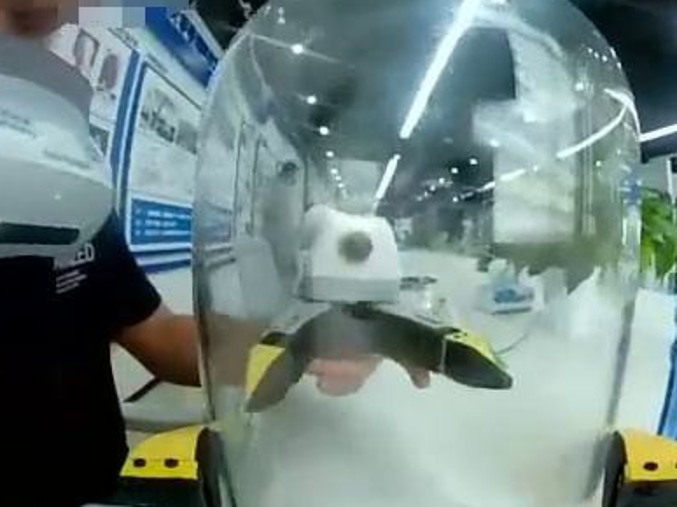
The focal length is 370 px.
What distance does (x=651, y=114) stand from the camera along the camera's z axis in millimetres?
2858

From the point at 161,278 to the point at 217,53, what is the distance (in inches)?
75.69

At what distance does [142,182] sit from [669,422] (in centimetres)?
231.8

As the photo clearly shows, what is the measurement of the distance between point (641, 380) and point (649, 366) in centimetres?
6.7

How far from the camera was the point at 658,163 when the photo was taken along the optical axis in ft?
10.336

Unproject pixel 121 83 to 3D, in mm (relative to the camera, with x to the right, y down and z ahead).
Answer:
(-1194, -870, 1565)

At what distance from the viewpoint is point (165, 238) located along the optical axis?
2.284 meters

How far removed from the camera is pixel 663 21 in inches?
64.19

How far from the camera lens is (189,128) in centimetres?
251.3

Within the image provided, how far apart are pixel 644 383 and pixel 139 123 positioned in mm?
2333

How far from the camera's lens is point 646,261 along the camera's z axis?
1.446 ft

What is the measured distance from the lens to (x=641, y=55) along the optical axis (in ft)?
7.003

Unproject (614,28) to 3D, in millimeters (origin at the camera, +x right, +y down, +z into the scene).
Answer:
(2182, -1941, 2017)

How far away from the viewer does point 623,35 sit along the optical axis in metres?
2.035

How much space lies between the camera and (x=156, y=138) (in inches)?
80.66

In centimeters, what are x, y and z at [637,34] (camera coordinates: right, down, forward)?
(238.4, -191.5, 193.0)
